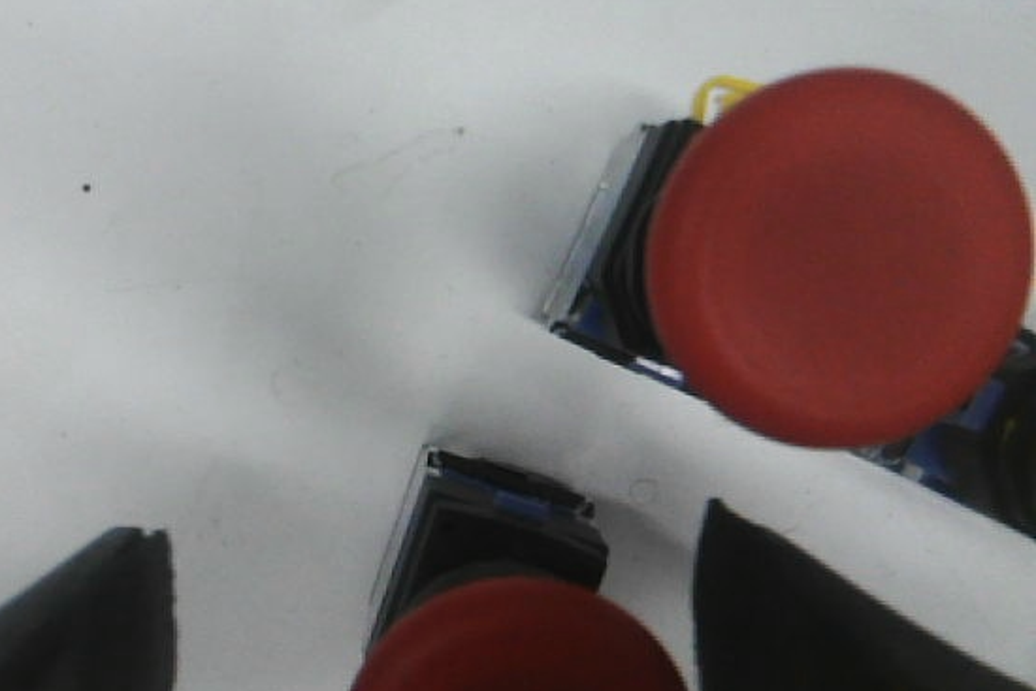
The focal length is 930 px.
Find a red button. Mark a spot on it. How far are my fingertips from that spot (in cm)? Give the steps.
Where the fingertips would meet: pixel (431, 640), depth ≈ 11.6 cm
Red button: pixel (841, 240), depth ≈ 8.9 cm
Forward = object depth - fingertip depth = 8.9 - 11.6 = -2.7 cm
Right of the fingertips ≈ 3.9 cm
Down from the fingertips ≈ -4.6 cm
Straight-line distance = sqrt(forward^2 + right^2 + down^2) = sqrt((-2.7)^2 + 3.9^2 + (-4.6)^2) = 6.6 cm
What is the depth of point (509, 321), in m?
0.165
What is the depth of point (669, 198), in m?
0.095
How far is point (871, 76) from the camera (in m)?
0.089
